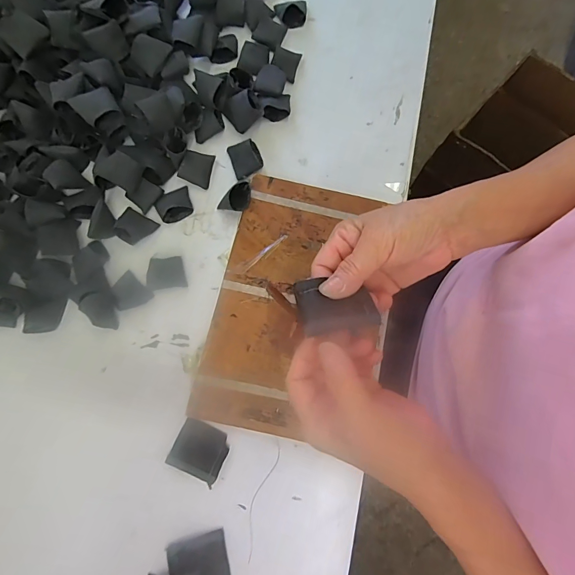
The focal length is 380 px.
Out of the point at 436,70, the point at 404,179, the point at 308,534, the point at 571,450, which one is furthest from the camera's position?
the point at 436,70

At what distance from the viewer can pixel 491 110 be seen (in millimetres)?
913

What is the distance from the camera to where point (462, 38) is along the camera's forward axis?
1309mm

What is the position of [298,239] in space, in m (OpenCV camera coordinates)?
(0.014, -0.057, 0.431)

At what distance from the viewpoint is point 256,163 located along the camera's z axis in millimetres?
445

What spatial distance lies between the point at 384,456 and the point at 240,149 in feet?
1.197

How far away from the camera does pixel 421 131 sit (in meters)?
1.289

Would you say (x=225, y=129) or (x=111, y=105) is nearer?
(x=111, y=105)

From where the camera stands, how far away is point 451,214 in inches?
10.50

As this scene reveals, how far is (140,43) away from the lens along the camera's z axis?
43.7 centimetres

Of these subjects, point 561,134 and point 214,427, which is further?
point 561,134

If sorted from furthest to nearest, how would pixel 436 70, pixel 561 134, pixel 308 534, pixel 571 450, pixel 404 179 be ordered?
pixel 436 70, pixel 561 134, pixel 404 179, pixel 308 534, pixel 571 450

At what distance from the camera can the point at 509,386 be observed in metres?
0.270

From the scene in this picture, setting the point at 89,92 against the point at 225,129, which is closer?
the point at 89,92

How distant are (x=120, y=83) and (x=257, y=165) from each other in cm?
18.1

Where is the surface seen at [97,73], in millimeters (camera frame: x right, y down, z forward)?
(-202, -232, 411)

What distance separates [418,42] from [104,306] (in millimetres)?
515

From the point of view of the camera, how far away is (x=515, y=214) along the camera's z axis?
272 millimetres

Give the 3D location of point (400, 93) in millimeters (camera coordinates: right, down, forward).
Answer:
(148, -253, 464)

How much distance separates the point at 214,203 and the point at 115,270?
0.131m

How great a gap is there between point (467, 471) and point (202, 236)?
1.134 feet

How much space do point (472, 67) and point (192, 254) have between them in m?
1.416

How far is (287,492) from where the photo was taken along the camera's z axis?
404 millimetres
